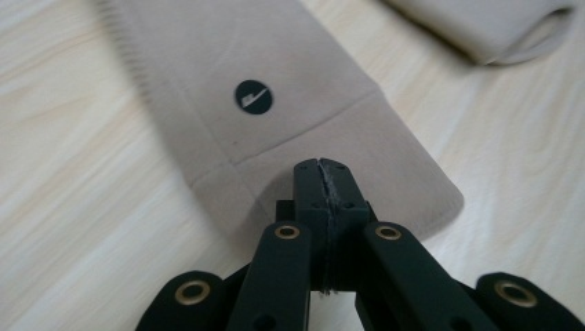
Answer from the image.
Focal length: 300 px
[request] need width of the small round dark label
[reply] I'd estimate 1.5 cm.
